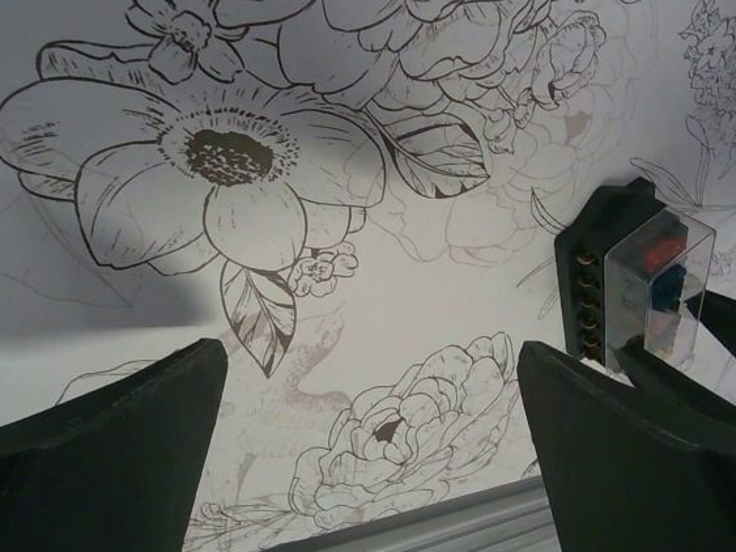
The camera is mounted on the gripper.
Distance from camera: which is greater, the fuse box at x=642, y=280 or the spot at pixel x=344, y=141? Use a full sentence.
Between the fuse box at x=642, y=280 and the spot at pixel x=344, y=141, the more distant from the lens is the fuse box at x=642, y=280.
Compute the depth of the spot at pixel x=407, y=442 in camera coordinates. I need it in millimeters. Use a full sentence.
In camera coordinates, the spot at pixel x=407, y=442 has a depth of 254 mm.
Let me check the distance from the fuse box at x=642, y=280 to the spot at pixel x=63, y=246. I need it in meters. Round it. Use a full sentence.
The real-world distance between the fuse box at x=642, y=280 and the spot at pixel x=63, y=246 is approximately 0.20 m.
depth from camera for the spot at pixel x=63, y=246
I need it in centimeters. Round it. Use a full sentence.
Relative to the camera, the spot at pixel x=63, y=246 sits at a depth of 13 cm.
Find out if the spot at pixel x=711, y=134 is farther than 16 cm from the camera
Yes
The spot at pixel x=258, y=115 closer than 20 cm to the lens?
Yes
